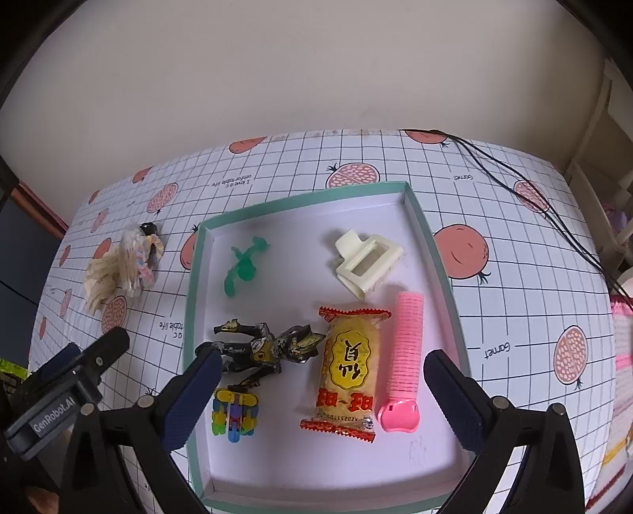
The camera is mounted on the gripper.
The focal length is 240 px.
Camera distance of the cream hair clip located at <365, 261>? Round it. 8 in
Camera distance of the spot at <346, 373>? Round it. 6 in
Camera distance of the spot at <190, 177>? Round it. 14 in
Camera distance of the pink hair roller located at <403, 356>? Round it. 6 in
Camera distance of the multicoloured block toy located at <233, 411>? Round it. 6 in
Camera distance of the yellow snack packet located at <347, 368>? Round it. 6 in
